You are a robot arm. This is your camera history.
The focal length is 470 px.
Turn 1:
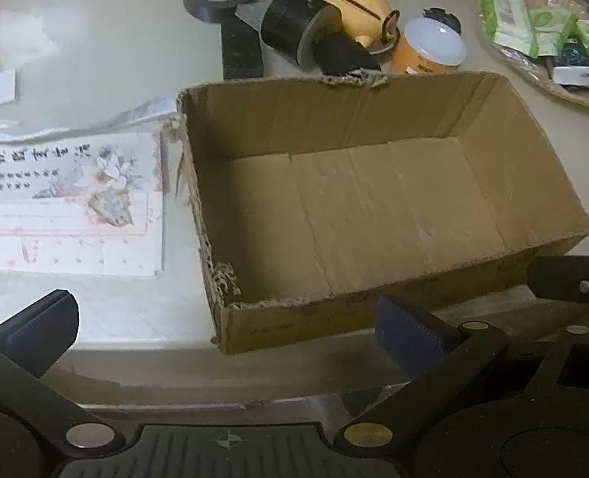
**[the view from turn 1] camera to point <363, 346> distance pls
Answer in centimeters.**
~27.8 cm.

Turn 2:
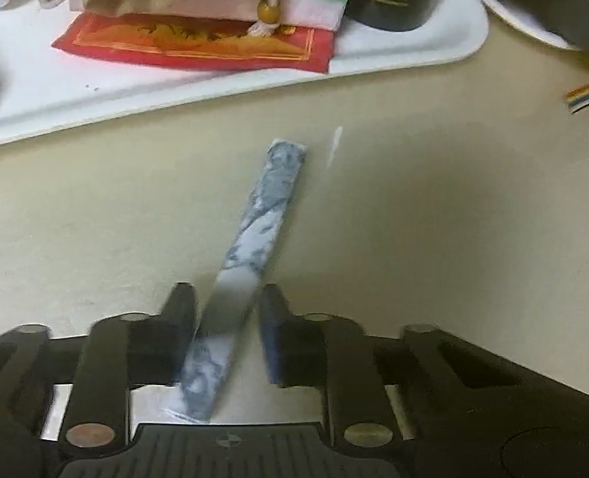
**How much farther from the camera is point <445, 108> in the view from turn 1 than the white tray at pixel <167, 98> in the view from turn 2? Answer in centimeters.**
14.1 cm.

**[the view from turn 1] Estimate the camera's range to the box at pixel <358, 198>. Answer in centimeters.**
~31.4 cm.

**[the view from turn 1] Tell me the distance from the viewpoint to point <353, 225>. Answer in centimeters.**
~30.4 cm.

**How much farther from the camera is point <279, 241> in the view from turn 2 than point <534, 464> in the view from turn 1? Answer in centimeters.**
12.6 cm.

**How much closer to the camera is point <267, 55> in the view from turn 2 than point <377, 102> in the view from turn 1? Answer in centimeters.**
9.5 cm.

